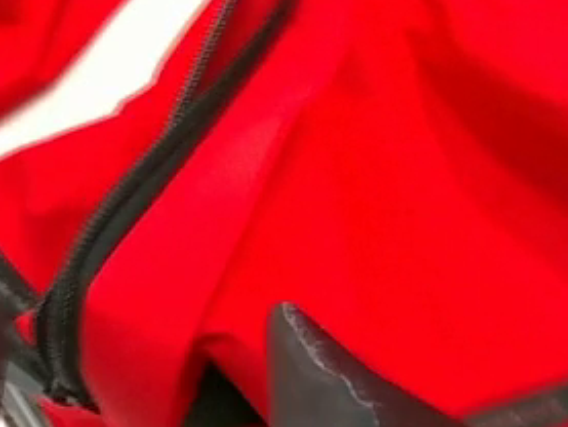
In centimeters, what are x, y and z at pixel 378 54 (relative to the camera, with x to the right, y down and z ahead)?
(2.7, -4.6, 24.1)

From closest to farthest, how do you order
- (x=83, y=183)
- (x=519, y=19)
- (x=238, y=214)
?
1. (x=238, y=214)
2. (x=519, y=19)
3. (x=83, y=183)

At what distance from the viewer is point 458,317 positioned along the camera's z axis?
259 millimetres

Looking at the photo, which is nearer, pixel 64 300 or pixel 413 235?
pixel 64 300

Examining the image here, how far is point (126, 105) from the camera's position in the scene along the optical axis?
376 mm

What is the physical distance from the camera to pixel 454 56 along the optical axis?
0.781ft

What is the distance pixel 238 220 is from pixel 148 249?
2.1 cm

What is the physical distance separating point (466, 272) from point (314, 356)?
15.3 centimetres

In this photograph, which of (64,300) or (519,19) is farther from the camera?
(519,19)

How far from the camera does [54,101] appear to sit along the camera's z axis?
0.401 metres

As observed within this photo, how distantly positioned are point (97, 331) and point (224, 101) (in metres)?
0.061

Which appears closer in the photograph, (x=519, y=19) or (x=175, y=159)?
(x=175, y=159)

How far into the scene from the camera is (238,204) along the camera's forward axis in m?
0.168

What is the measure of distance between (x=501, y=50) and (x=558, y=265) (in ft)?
0.236

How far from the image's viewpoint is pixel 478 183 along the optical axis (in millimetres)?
257

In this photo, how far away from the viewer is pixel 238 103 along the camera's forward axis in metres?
0.188

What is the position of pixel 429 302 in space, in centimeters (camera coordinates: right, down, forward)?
(4.4, 2.8, 25.8)

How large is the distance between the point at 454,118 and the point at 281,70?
7.8 cm

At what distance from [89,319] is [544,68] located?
139 mm

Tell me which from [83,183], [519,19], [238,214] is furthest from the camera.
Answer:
[83,183]

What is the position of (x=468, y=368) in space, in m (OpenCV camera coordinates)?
(0.056, 0.048, 0.259)

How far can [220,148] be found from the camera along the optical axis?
0.589ft

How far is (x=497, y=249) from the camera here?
261 mm
